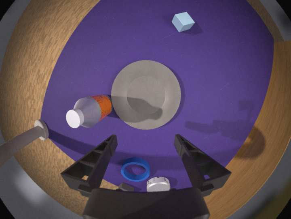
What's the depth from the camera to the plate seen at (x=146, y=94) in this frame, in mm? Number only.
264
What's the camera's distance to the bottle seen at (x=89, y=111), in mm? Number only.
164
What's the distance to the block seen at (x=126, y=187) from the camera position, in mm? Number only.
317
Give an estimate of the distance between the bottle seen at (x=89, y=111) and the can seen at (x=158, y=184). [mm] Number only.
313
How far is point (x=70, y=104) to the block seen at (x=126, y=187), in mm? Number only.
350
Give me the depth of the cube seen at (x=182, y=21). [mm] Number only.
190
